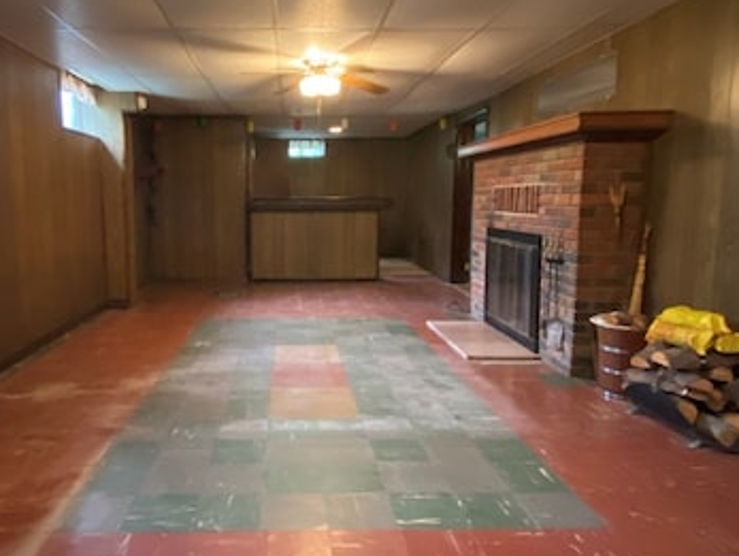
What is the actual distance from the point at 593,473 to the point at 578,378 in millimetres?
1335

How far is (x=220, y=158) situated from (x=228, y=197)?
528 mm

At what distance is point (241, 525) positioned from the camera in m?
1.89

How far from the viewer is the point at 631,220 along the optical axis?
3.64m

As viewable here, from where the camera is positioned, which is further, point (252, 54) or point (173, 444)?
point (252, 54)

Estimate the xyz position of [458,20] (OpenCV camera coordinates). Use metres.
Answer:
(0.50, -1.55, 3.29)

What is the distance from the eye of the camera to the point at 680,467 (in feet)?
8.52

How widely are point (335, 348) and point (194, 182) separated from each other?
398 cm

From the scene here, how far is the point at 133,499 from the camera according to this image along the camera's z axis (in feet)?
6.51

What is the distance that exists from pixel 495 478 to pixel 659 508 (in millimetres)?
576

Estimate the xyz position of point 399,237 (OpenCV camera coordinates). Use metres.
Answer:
(0.48, -0.83, 10.90)

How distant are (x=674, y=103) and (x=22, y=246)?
14.2 feet

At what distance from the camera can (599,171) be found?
11.7ft

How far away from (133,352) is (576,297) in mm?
3131

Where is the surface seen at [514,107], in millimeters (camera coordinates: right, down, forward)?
(1356, -1689, 5519)

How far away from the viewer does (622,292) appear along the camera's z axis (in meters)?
3.72

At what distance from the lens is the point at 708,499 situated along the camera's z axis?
7.68ft

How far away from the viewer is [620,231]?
3.64m

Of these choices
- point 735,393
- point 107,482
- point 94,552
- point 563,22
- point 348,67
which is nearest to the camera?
point 94,552

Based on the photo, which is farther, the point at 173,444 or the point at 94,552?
the point at 173,444

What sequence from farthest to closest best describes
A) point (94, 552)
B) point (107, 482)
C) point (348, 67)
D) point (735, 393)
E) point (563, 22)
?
point (348, 67) → point (563, 22) → point (735, 393) → point (107, 482) → point (94, 552)

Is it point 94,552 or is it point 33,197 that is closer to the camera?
point 94,552

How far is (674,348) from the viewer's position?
9.92 feet
